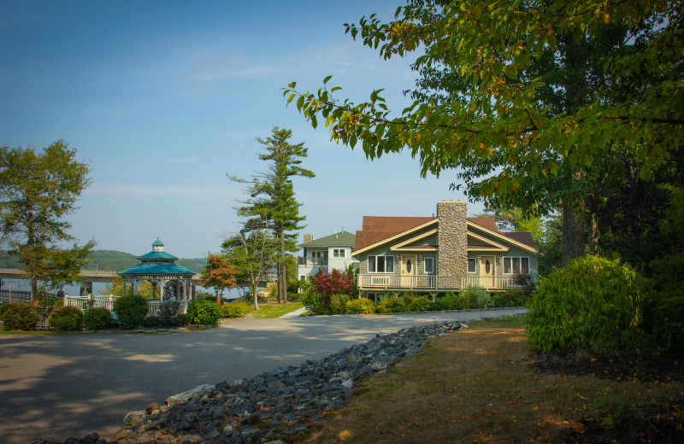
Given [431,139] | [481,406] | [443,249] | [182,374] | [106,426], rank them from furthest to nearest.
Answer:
[443,249] → [182,374] → [106,426] → [481,406] → [431,139]

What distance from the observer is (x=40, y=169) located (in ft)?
80.2

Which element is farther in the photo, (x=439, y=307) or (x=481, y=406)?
(x=439, y=307)

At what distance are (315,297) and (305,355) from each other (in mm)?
15319

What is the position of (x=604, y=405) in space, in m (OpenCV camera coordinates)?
(2.68, 1.88, 4.49)

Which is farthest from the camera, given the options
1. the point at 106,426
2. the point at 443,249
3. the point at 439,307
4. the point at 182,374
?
the point at 443,249

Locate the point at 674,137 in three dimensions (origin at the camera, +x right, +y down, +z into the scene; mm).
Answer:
(2990, -758, 3953)

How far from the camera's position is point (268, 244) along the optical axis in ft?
128

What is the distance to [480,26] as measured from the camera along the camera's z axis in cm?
411

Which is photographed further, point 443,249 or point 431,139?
point 443,249

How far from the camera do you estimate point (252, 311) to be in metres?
34.0

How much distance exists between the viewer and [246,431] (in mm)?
5172

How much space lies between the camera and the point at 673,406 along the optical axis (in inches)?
167

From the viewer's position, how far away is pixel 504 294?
26781 millimetres

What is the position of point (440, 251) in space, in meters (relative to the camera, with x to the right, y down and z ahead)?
(6.76, 2.02, 30.06)

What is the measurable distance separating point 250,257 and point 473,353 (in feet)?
99.8

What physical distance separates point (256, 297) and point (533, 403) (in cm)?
3301

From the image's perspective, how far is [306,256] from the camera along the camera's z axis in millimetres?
50250

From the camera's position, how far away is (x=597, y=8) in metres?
3.80

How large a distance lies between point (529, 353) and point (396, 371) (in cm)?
236

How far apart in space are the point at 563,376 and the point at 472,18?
185 inches

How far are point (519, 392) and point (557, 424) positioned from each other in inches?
46.0

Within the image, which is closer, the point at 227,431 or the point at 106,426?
the point at 227,431
